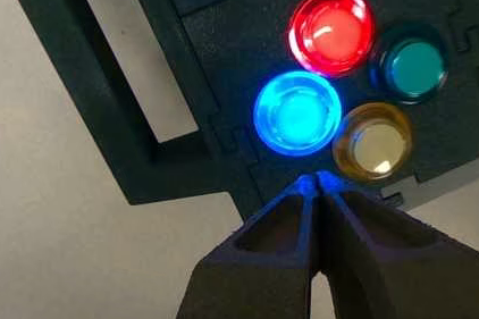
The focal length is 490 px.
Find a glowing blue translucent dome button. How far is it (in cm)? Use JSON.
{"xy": [296, 105], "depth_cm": 18.0}
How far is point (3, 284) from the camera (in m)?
0.280
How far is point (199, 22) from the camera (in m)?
0.174
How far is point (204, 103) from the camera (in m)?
0.182
